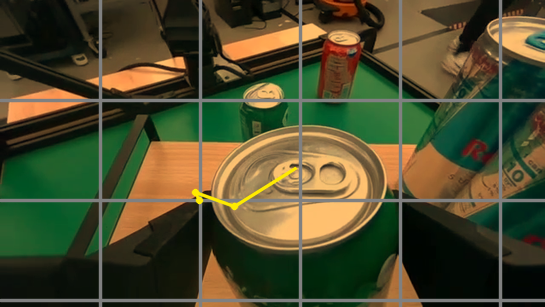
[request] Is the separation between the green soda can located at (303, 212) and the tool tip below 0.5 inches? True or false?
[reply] False.
